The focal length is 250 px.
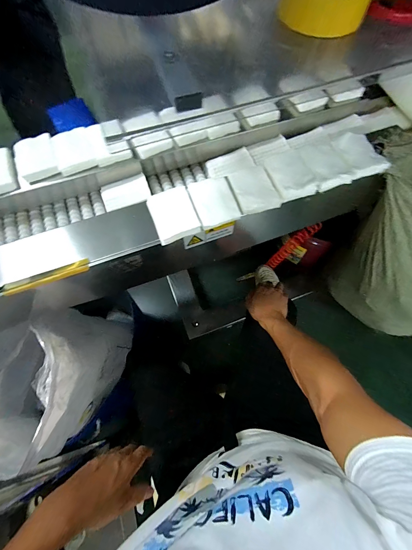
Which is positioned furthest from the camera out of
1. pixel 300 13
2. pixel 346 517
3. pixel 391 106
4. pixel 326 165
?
pixel 391 106

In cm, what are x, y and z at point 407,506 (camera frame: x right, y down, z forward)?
(15.6, 17.9, 19.6)

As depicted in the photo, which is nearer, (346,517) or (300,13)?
(346,517)

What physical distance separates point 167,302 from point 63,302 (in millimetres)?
582

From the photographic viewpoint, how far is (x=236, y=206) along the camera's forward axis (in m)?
0.468

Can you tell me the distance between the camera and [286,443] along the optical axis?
440mm

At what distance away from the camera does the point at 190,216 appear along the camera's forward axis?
0.460 m

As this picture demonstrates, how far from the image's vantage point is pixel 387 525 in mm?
178

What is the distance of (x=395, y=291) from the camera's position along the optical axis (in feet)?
2.530

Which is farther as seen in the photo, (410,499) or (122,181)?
(122,181)

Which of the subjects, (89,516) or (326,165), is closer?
(89,516)

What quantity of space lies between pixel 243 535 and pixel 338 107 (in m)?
0.783

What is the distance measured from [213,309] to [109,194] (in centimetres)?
80.7

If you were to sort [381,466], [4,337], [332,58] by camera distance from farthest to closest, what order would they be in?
[4,337], [332,58], [381,466]

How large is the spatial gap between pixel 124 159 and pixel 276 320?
0.493 meters

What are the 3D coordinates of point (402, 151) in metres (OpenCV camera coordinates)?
(0.414, -0.261, 0.533)

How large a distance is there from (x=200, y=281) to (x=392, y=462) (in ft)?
3.573

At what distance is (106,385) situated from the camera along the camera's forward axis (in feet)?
2.510

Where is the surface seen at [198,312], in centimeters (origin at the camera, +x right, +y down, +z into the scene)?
(-3.6, 18.3, 122.5)

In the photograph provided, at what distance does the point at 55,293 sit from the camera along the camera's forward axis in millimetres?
622

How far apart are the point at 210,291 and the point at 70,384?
81.9 centimetres

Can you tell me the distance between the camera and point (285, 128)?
1.966ft

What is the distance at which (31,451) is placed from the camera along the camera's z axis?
0.477 meters
